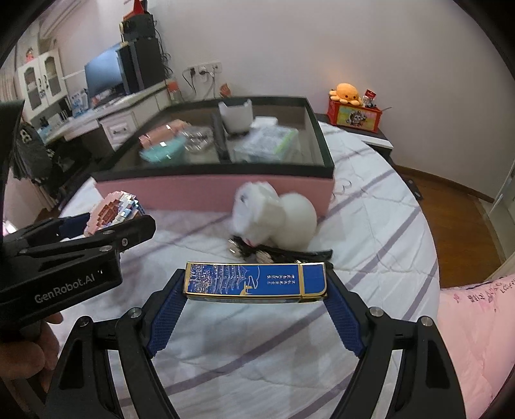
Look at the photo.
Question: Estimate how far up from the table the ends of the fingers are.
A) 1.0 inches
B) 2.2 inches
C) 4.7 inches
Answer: A)

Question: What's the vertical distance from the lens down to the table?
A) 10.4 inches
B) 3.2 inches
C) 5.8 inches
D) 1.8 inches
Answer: C)

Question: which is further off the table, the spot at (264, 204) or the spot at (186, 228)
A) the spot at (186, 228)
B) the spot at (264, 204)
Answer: B)

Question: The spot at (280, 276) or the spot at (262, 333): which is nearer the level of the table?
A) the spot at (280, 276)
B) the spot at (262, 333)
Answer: B)

